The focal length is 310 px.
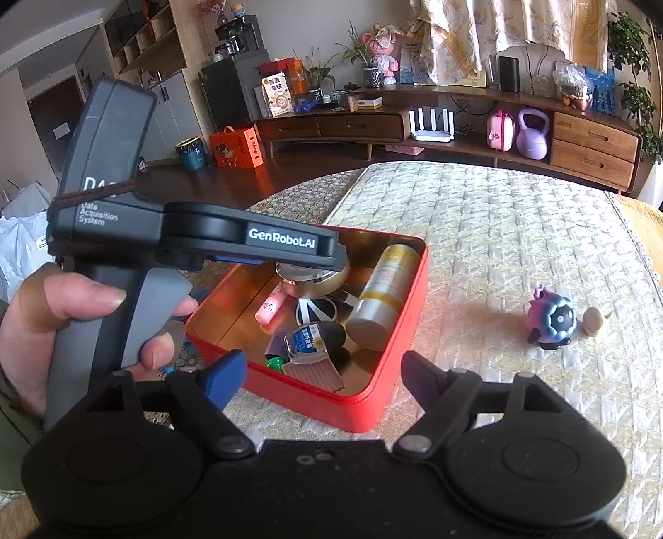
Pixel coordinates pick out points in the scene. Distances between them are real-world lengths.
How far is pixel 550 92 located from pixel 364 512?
78.49 inches

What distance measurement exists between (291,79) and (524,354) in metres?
2.33

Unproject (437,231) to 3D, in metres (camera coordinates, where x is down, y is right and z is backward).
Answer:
(-0.070, 0.152, -0.397)

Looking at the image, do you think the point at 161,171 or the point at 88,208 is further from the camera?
the point at 161,171

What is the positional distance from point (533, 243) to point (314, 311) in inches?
11.88

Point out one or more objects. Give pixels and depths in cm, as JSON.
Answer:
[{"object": "purple toy", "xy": [551, 317], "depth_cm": 21.3}]

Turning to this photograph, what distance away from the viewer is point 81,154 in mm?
81

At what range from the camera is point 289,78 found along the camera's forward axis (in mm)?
1910

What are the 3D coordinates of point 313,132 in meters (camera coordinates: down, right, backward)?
(-0.993, -0.077, -1.867)

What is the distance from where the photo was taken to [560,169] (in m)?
1.13

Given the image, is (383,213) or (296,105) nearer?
(383,213)

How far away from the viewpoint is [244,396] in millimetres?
267

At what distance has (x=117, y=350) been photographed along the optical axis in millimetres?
128

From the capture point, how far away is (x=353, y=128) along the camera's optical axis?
1703 mm

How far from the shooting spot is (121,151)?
0.311 ft

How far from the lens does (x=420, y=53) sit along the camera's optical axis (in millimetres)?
1354

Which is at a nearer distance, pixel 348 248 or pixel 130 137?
pixel 130 137

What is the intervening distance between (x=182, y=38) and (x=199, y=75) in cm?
43.7
